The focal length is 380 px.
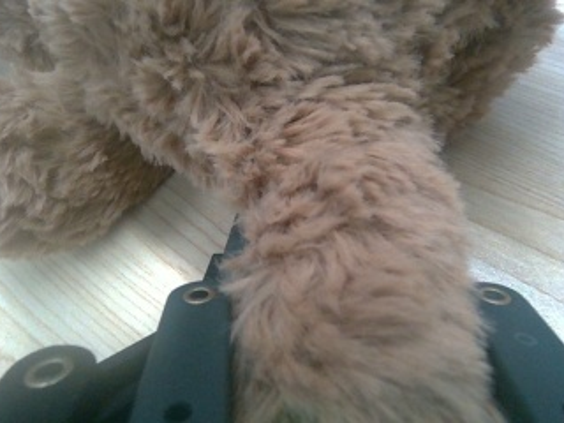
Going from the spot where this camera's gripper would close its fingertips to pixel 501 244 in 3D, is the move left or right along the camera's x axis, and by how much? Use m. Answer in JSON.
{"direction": "right", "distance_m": 0.052}

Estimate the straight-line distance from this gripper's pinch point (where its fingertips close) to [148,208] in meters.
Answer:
0.065

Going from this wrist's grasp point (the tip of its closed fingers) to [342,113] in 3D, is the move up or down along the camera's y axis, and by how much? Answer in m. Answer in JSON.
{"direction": "up", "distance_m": 0.027}

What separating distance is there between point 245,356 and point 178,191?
0.090 metres

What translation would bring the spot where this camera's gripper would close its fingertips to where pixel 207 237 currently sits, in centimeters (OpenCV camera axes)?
(-3.5, 0.2, 1.1)

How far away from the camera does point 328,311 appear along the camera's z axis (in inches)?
2.41

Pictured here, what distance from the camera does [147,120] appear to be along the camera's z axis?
0.096 m

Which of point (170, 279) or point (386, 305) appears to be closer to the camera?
point (386, 305)

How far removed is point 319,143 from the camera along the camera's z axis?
0.078m

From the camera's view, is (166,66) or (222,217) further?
(222,217)

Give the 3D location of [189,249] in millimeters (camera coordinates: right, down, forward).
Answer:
(-29, 12, 121)

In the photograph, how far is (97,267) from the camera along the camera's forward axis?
126mm

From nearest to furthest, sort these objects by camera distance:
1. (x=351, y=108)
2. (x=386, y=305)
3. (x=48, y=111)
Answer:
(x=386, y=305) → (x=351, y=108) → (x=48, y=111)

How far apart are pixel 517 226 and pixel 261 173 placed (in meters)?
0.082

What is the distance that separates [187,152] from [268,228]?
0.033 m

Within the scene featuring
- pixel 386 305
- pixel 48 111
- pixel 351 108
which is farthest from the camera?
pixel 48 111

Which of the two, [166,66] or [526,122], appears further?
[526,122]

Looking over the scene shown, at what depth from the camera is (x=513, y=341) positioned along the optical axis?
2.44 inches

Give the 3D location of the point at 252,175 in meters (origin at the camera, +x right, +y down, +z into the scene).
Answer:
(-0.006, -0.007, 0.079)

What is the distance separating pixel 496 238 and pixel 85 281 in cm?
13.3

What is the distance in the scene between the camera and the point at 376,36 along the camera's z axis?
3.17 inches

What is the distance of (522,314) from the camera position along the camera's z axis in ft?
0.224

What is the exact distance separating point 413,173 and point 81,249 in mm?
111

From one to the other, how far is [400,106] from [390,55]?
0.011 metres

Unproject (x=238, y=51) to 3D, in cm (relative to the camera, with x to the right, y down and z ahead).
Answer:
(-0.9, -3.3, 8.0)

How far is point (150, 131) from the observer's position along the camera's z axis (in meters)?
0.097

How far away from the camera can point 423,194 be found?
0.242ft
